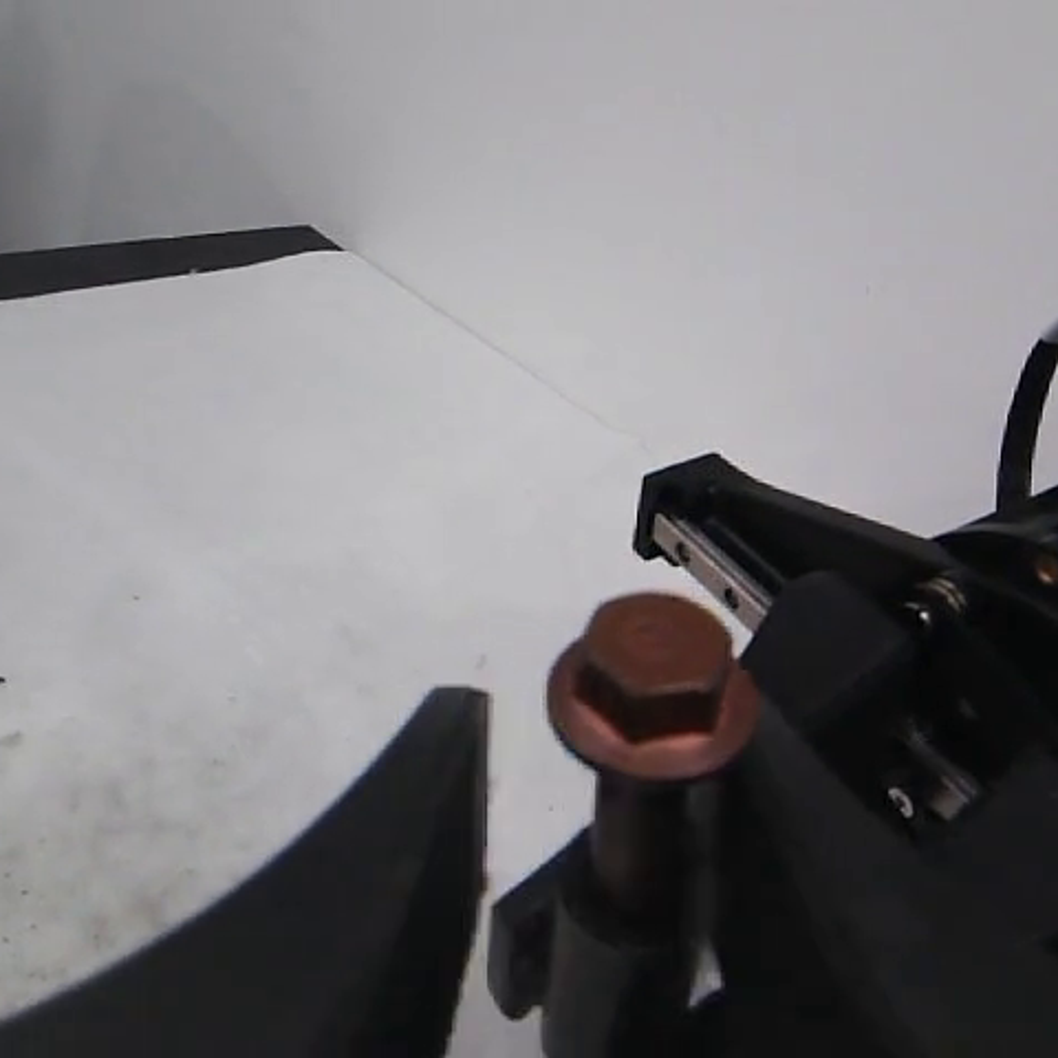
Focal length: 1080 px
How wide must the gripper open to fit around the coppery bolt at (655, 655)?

That'd be about 0.5 in.

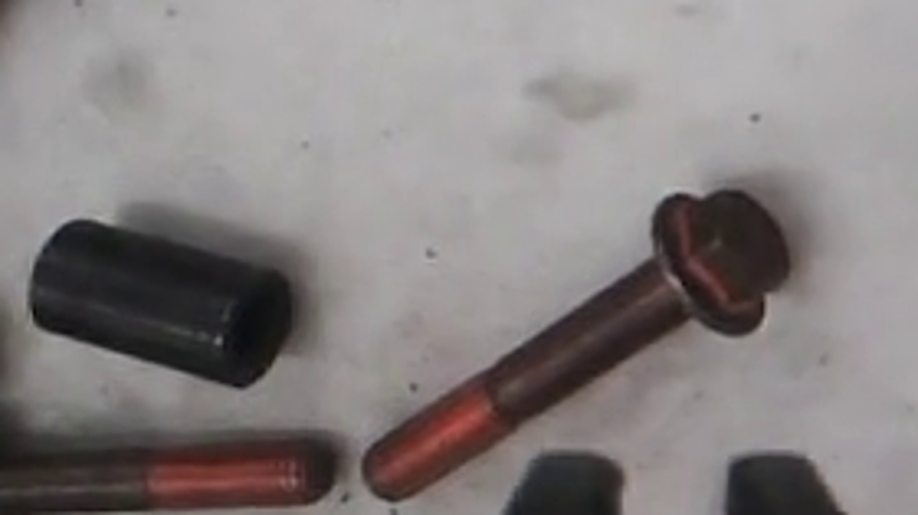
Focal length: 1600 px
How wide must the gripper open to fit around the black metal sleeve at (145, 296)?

That'd be about 0.7 in.

